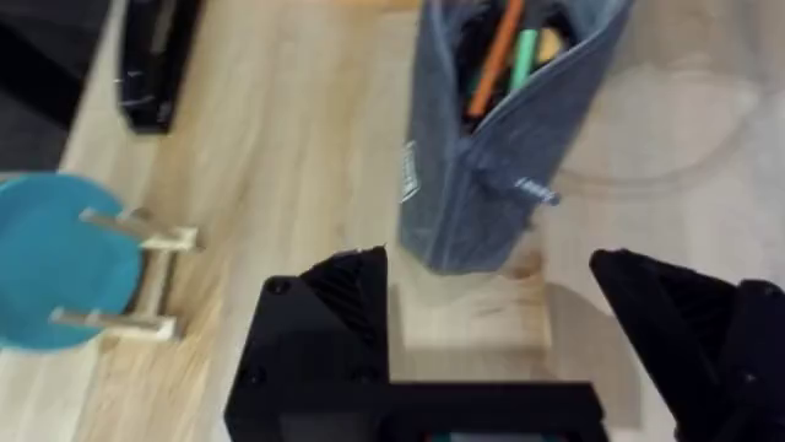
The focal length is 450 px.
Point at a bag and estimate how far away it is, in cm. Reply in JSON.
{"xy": [478, 173], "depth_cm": 24.7}
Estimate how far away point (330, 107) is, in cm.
37.1
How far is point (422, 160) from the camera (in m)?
0.277
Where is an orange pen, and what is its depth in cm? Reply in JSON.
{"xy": [508, 26], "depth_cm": 32.5}
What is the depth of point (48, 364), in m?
0.339
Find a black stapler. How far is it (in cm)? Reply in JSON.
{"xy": [160, 19], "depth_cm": 38.2}
